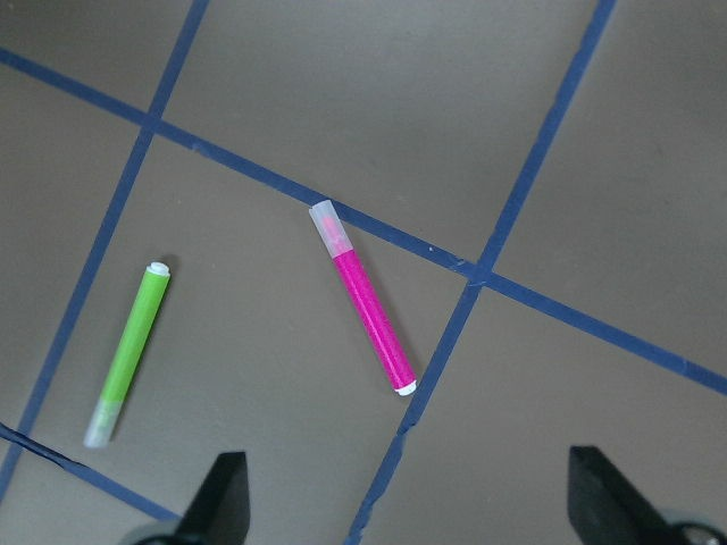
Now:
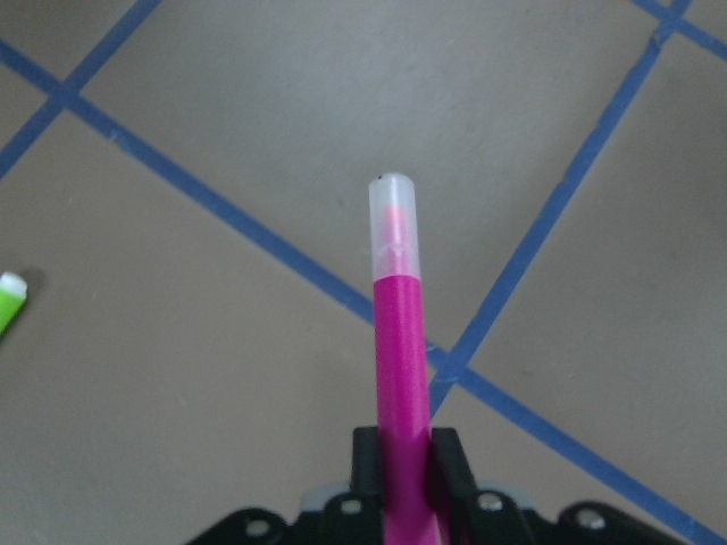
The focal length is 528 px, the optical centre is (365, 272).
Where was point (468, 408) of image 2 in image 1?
[496, 302]
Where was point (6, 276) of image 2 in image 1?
[153, 264]
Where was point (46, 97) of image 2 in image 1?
[139, 127]
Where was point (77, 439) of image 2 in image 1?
[228, 365]
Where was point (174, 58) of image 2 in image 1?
[222, 71]
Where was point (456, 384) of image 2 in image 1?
[484, 286]
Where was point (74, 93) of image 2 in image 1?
[158, 119]
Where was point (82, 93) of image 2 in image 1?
[163, 118]
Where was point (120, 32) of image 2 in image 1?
[177, 59]
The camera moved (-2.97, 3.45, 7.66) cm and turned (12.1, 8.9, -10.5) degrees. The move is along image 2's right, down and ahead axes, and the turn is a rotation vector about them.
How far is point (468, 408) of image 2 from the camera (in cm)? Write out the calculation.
Same point in image 1: (496, 302)
Lens distortion: small
With the camera's turn undone = (496, 302) rotated by (-12.1, -8.9, 10.5) degrees = (397, 431)
Shift in x = 397 - 468 = -71 px
Pixels from centre = 397 - 365 = 32 px
Depth = (focal length * move right - pixels from centre * move ahead) / shift = (528 * (-2.97) - 32 * 7.66) / (-71) = (-1568.16 - 245.12) / (-71) = -1813.28 / (-71) = 25.5 cm
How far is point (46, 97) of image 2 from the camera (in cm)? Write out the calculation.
Same point in image 1: (139, 127)
Lens distortion: small
With the camera's turn undone = (139, 127) rotated by (-12.1, -8.9, 10.5) degrees = (70, 188)
Shift in y = 188 - 97 = 91 px
Pixels from centre = 188 - 272 = -84 px
Depth = (focal length * move down - pixels from centre * move ahead) / shift = (528 * 3.45 - (-84) * 7.66) / 91 = (1821.6 - (-643.44)) / 91 = 2465.04 / 91 = 27.1 cm
